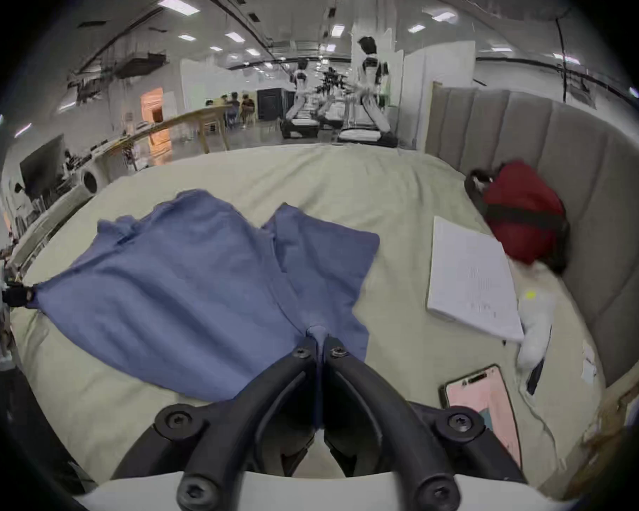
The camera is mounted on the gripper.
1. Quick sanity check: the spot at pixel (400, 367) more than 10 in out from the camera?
no
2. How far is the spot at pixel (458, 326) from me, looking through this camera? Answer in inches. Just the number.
7.0
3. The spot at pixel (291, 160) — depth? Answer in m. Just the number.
0.617
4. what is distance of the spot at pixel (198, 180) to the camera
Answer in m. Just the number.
0.527
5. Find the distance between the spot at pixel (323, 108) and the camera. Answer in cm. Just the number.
385.0
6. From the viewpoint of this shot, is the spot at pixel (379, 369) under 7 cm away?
no
